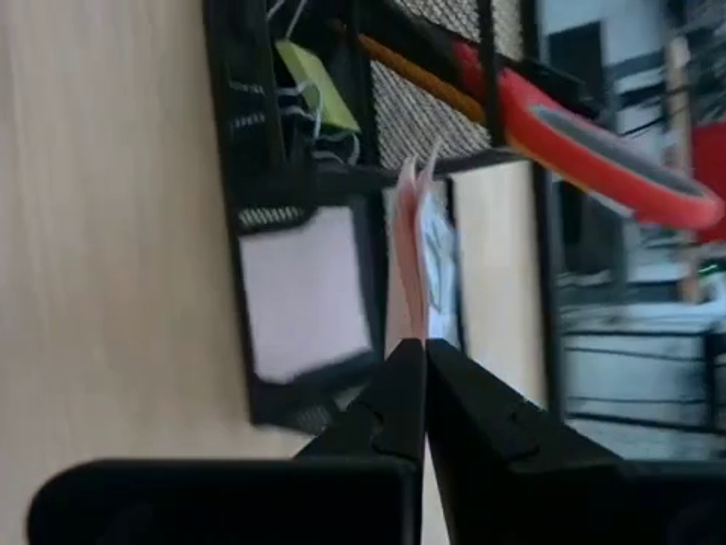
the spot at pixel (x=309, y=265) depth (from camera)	21.9 centimeters
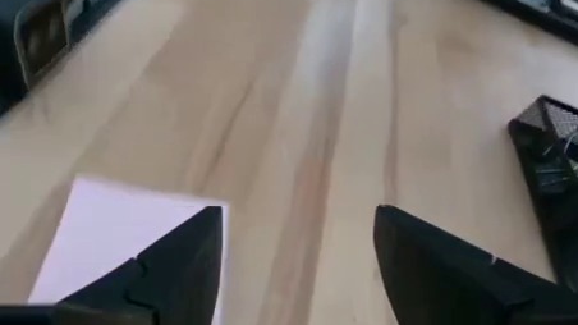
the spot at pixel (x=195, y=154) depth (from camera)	23.0 centimeters
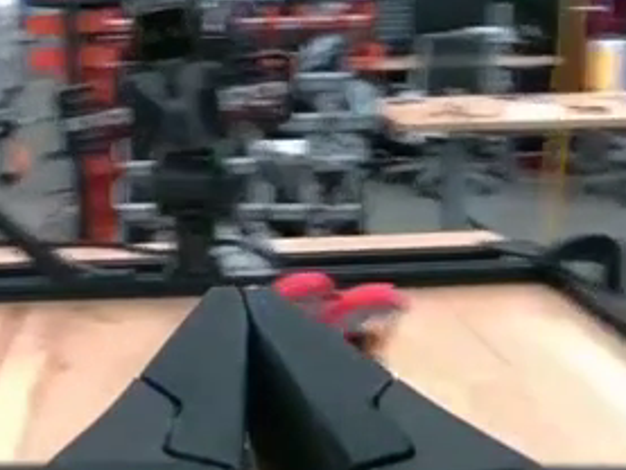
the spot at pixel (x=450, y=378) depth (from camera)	60.5 centimeters
